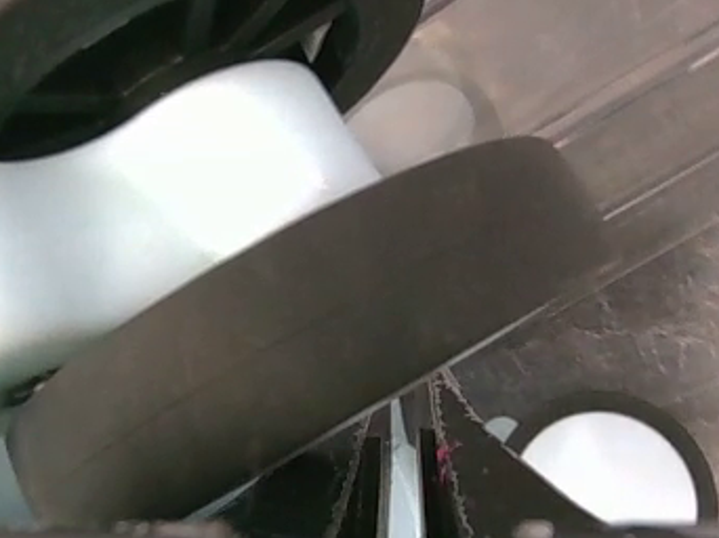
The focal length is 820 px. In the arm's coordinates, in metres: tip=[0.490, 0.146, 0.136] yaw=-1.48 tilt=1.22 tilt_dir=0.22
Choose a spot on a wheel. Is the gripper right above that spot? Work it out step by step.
Wheel: pixel (314, 318)
Going straight down, the gripper lands at: (403, 381)
Error right in the image ~ 0.015 m (measured parallel to the ground, though from here the point appears left of the landing spot)
Error up in the image ~ -0.007 m (measured parallel to the ground, though from here the point appears above the landing spot)
Image right, in the arm's axes = (cos(yaw), sin(yaw)) = (cos(-1.48), sin(-1.48)) = (0.091, -0.996)
Image up, in the arm's axes = (-sin(yaw), cos(yaw)) = (0.996, 0.091)
Move = error right * image right + error up * image up = 0.015 * (0.091, -0.996) + (-0.007) * (0.996, 0.091) = (-0.006, -0.016) m
Target = tip + move = (0.490, 0.146) + (-0.006, -0.016) = (0.484, 0.130) m
Distance to move = sqrt((-0.006)**2 + (-0.016)**2) = 0.017 m
Lined up (within 0.02 m)? 0.017 < 0.02, so yes
